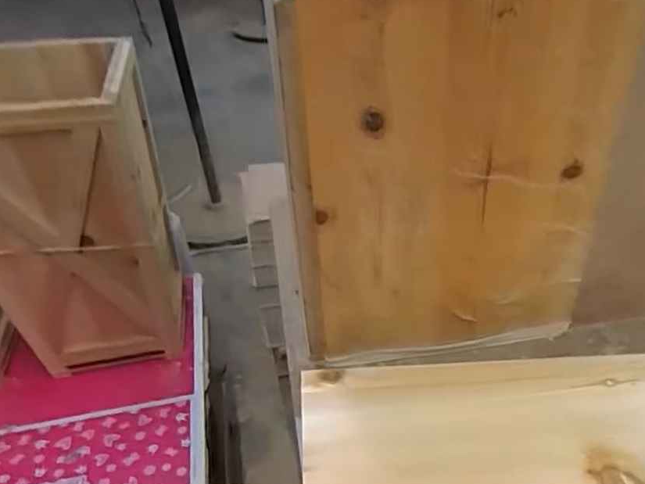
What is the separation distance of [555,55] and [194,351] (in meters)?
0.757

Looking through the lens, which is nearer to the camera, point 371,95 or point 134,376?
point 371,95

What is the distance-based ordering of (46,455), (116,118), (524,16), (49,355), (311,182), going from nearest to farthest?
(524,16)
(311,182)
(116,118)
(46,455)
(49,355)

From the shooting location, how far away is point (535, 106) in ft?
1.580

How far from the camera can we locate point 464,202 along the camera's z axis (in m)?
0.525

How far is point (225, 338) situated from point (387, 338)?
103.8 centimetres

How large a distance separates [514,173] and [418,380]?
0.717 ft

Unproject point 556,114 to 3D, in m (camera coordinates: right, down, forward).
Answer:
(0.200, -0.108, 0.484)

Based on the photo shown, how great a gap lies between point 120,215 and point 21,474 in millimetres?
390

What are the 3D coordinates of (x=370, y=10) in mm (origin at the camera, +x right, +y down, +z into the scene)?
(37, -159, 424)

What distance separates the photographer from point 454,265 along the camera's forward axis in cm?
56.2

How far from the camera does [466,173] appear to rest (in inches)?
19.94

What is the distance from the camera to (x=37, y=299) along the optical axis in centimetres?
89.3

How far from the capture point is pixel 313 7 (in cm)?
41.8

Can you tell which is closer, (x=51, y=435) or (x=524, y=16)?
(x=524, y=16)

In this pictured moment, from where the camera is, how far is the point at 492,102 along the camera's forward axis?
477 mm

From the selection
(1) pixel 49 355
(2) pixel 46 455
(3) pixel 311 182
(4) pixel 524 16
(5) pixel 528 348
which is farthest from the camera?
(1) pixel 49 355

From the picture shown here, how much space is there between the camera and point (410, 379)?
0.561 metres

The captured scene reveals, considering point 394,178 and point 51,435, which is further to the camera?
point 51,435

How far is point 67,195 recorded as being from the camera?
803 mm

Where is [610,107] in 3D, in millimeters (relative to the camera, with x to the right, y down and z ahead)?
(252, -116, 488)

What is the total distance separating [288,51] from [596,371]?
419 mm

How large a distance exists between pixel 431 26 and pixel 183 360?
733 mm
